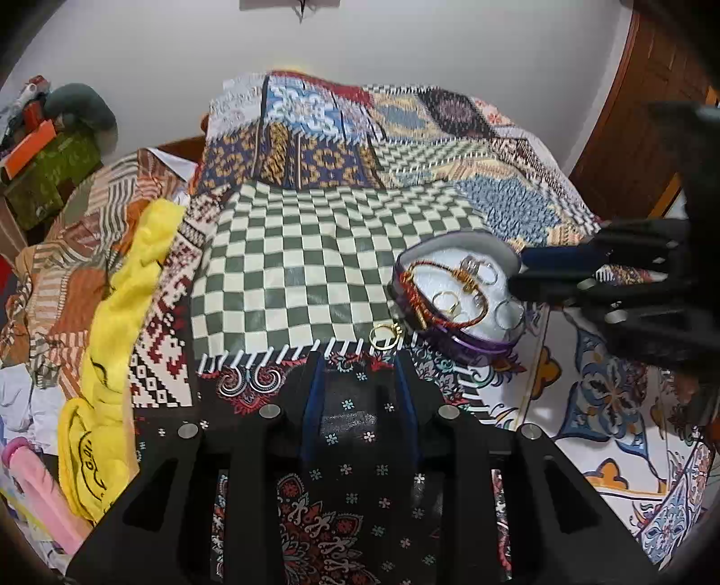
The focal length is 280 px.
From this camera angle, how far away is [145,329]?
0.553 ft

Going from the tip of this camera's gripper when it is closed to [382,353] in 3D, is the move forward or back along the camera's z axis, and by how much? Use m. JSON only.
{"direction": "forward", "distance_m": 0.049}

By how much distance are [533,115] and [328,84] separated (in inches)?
61.09

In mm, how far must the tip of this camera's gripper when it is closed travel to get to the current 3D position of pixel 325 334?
53

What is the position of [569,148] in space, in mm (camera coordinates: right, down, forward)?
(1602, -1089, 1467)

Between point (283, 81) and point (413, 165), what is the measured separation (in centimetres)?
28.7

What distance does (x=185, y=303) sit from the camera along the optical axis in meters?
0.171

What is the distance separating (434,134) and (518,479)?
0.568m

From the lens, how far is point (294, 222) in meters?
0.220

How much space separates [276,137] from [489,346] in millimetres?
325

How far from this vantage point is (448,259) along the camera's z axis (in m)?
0.199

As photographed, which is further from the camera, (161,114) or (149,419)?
(161,114)

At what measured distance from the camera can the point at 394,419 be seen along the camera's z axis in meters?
0.145

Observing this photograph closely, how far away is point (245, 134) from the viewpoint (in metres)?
0.321

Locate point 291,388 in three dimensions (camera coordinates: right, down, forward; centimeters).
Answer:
(-2.6, 3.6, 9.5)

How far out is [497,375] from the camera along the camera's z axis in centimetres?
17.0

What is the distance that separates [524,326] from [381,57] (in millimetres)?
1324

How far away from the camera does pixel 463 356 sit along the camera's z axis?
0.567 feet

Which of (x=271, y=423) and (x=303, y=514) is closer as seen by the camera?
(x=271, y=423)

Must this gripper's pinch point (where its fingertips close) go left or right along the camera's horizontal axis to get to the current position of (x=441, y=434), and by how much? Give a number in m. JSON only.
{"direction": "right", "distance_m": 0.023}

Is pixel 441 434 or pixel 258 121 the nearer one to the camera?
pixel 441 434

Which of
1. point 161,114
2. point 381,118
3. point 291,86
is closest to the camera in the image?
point 291,86

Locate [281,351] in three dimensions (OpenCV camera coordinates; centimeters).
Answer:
(-5.0, 3.9, 16.8)

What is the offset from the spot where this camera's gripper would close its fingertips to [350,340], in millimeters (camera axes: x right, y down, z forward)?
(-7, -1, 49)

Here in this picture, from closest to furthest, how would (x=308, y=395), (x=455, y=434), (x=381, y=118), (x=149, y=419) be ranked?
(x=455, y=434), (x=308, y=395), (x=149, y=419), (x=381, y=118)

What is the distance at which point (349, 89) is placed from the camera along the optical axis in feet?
1.764

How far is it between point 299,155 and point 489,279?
0.900ft
